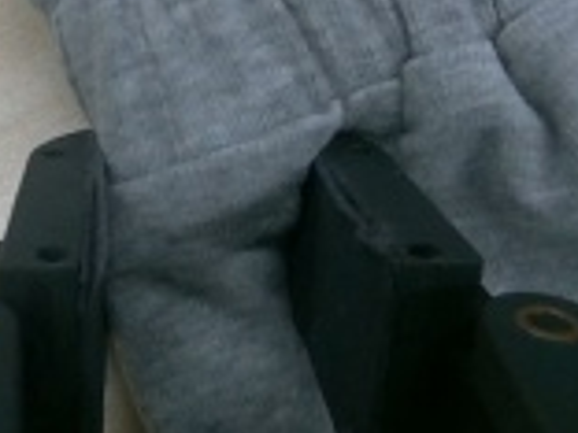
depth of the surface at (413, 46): 10.4 cm.
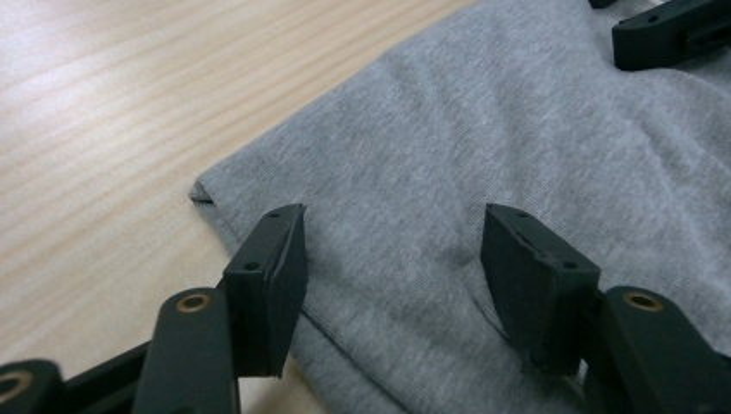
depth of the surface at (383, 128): 11.4 cm.
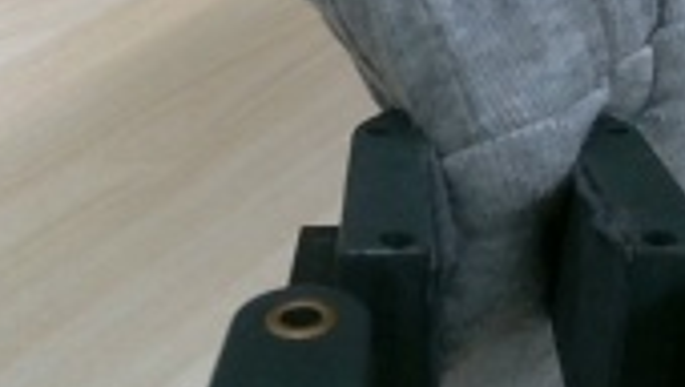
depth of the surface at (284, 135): 26.2 cm.
